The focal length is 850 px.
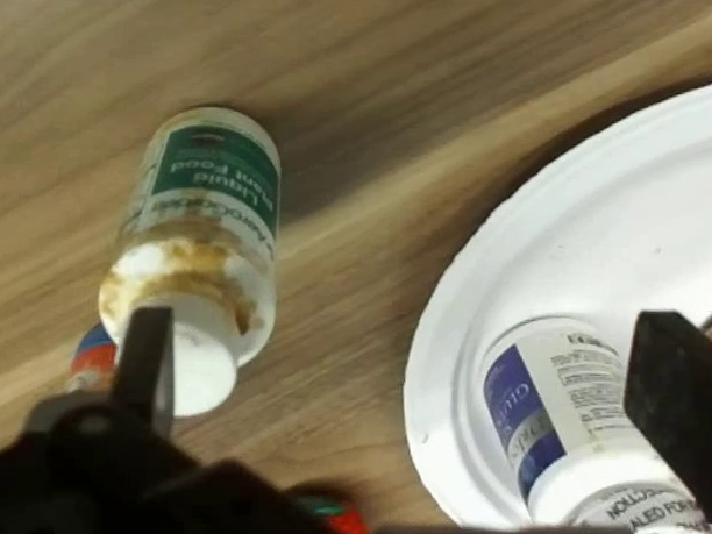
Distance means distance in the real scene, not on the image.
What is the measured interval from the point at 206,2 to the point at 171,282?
0.09 m

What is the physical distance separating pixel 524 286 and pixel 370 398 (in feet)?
0.24

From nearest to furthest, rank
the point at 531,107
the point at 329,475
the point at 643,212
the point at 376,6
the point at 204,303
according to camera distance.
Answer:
the point at 204,303
the point at 376,6
the point at 531,107
the point at 643,212
the point at 329,475

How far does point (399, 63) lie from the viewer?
24.5 centimetres

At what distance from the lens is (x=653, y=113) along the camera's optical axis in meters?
0.24

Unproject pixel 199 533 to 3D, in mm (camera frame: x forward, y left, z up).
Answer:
(87, 16, -27)

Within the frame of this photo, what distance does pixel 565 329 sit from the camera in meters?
0.29

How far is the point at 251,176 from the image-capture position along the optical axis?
22.3 cm

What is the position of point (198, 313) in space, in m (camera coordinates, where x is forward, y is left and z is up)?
(0.179, 0.034, -0.010)

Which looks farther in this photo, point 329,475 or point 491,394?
point 329,475

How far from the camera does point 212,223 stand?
19.5 centimetres

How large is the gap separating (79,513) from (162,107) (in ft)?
0.53

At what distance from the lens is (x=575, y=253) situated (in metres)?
0.28

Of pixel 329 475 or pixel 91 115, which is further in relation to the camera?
pixel 329 475

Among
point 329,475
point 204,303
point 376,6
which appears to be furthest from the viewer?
point 329,475

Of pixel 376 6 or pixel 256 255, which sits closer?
pixel 256 255

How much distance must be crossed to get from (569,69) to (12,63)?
16.1 cm

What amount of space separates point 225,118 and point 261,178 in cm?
2.7

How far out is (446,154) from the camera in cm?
26.3

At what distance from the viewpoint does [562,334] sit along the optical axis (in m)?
0.29

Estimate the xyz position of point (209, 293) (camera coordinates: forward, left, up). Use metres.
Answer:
(0.187, 0.032, -0.006)

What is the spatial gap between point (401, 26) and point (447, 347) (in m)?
0.10

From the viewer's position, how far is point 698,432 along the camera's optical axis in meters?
0.15
